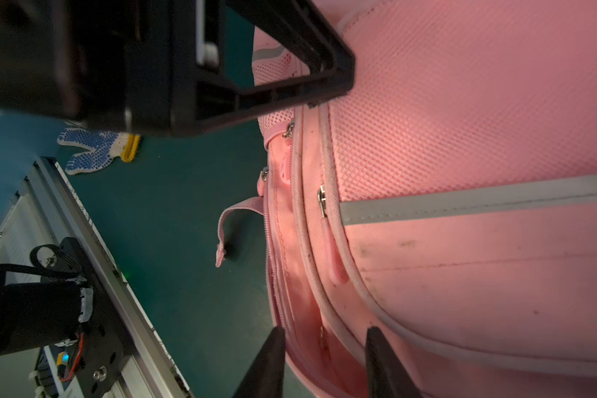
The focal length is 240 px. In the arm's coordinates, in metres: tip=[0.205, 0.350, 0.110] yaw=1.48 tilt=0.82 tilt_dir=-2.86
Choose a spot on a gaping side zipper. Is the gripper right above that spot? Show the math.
Gaping side zipper: pixel (279, 264)
Going straight down, the gripper lands at: (349, 341)
Gap right in the image ≈ -0.040 m
Gap up in the image ≈ 0.035 m
Image right, in the arm's axes = (cos(yaw), sin(yaw)) = (cos(1.48), sin(1.48)) = (0.091, 0.996)
Image up, in the arm's axes = (-sin(yaw), cos(yaw)) = (-0.996, 0.091)
Move = gap right × image right + gap up × image up = -0.040 × (0.091, 0.996) + 0.035 × (-0.996, 0.091) = (-0.038, -0.037) m
Target = tip + move = (0.205, 0.350) + (-0.038, -0.037) = (0.167, 0.313) m
Distance to move = √((-0.038)² + (-0.037)²) = 0.053 m
Lined up (within 0.02 m)? 0.053 ≥ 0.02, so no
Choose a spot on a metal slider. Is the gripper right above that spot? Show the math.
Metal slider: pixel (322, 195)
Going straight down, the gripper lands at: (349, 341)
Gap right in the image ≈ -0.006 m
Gap up in the image ≈ 0.063 m
Image right, in the arm's axes = (cos(yaw), sin(yaw)) = (cos(1.48), sin(1.48)) = (0.091, 0.996)
Image up, in the arm's axes = (-sin(yaw), cos(yaw)) = (-0.996, 0.091)
Move = gap right × image right + gap up × image up = -0.006 × (0.091, 0.996) + 0.063 × (-0.996, 0.091) = (-0.063, 0.000) m
Target = tip + move = (0.205, 0.350) + (-0.063, 0.000) = (0.142, 0.350) m
Distance to move = √((-0.063)² + 0.000²) = 0.063 m
Lined up (within 0.02 m)? 0.063 ≥ 0.02, so no
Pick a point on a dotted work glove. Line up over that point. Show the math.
Dotted work glove: pixel (96, 151)
Going straight down, the gripper lands at: (349, 341)
Gap right in the image ≈ -0.386 m
Gap up in the image ≈ 0.198 m
Image right, in the arm's axes = (cos(yaw), sin(yaw)) = (cos(1.48), sin(1.48)) = (0.091, 0.996)
Image up, in the arm's axes = (-sin(yaw), cos(yaw)) = (-0.996, 0.091)
Move = gap right × image right + gap up × image up = -0.386 × (0.091, 0.996) + 0.198 × (-0.996, 0.091) = (-0.232, -0.366) m
Target = tip + move = (0.205, 0.350) + (-0.232, -0.366) = (-0.027, -0.016) m
Distance to move = √((-0.232)² + (-0.366)²) = 0.433 m
Lined up to begin with (within 0.02 m)? 0.433 ≥ 0.02, so no
